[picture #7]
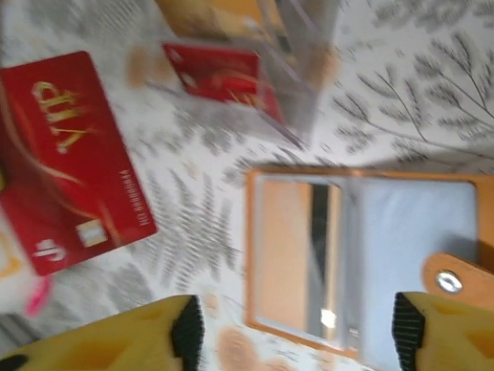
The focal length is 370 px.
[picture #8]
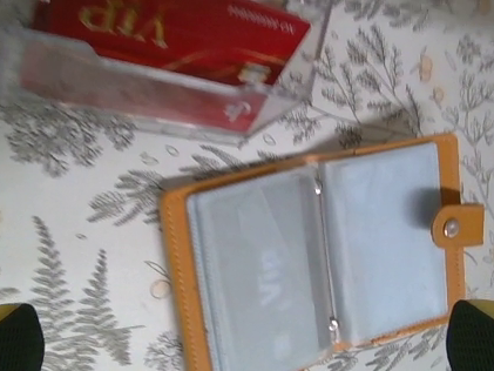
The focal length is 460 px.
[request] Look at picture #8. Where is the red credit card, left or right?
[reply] left
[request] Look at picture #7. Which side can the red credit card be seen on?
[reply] left
